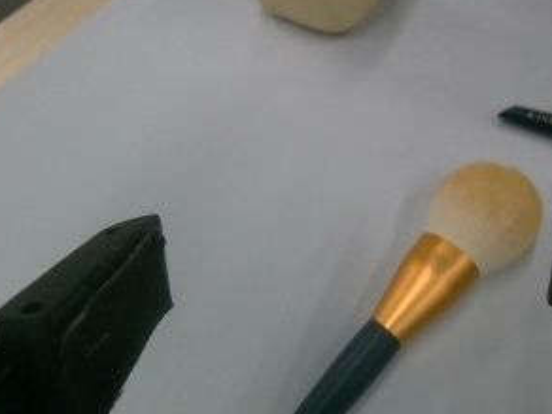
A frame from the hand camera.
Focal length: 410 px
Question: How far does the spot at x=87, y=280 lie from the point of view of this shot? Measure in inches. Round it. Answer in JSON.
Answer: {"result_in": 3}

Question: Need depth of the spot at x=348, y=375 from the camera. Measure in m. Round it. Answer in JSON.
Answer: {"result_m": 0.16}

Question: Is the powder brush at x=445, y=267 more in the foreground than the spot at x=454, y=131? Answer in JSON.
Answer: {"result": true}

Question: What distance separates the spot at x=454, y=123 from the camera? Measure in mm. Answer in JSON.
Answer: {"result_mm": 226}

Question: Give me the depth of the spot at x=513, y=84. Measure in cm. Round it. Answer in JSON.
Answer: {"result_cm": 23}

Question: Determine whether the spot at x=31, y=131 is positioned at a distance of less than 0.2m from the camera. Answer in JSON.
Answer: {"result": false}

